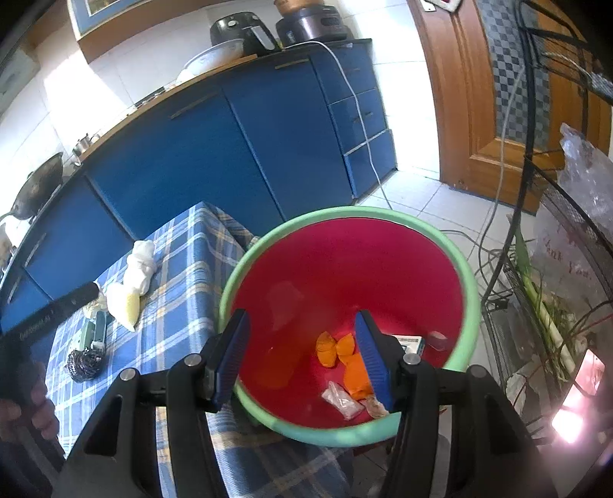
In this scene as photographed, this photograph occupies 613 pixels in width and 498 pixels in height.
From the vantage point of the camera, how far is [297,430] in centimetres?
12.4

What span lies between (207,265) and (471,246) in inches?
35.93

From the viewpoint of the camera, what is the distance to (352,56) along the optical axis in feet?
2.480

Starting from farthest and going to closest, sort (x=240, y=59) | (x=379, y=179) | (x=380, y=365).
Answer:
(x=379, y=179) > (x=240, y=59) > (x=380, y=365)

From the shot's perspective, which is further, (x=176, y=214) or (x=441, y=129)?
(x=441, y=129)

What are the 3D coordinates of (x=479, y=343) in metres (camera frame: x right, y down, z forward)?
(0.521, 0.266, 0.514)

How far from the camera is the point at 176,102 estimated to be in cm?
48.5

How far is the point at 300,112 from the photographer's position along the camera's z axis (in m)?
0.750

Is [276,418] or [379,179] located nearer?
[276,418]

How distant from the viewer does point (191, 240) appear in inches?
11.96

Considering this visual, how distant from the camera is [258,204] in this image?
2.655 ft

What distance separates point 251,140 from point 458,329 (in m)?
0.752

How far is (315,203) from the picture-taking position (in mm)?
981

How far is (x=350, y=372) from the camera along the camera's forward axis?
1.115 feet

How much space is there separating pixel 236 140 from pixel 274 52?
37.4cm

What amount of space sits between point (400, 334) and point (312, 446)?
9.28 inches

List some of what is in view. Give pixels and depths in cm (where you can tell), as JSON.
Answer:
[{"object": "dark steel scourer", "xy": [85, 364]}, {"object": "black wire rack", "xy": [530, 121]}, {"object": "checked blue tablecloth", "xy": [184, 276], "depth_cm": 24.9}, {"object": "small green packet", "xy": [94, 333]}, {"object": "red basin", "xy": [466, 276], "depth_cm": 15.1}, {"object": "little printed box", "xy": [410, 341], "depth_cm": 32.2}]

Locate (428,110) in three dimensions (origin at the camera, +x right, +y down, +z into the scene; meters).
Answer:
(0.593, -0.681, 0.851)
